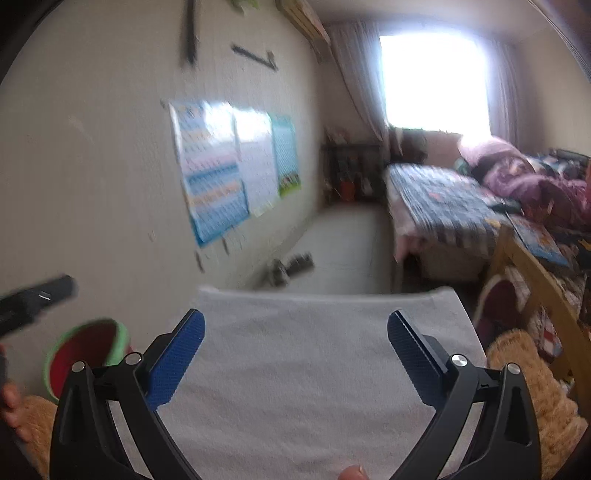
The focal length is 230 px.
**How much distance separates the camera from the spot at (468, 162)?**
54.6 in

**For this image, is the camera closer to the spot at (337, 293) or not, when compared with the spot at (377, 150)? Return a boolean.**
true

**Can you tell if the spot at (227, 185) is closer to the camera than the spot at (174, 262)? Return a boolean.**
false

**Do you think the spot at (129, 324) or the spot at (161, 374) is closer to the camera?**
the spot at (161, 374)

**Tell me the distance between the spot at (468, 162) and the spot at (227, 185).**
73.3 in

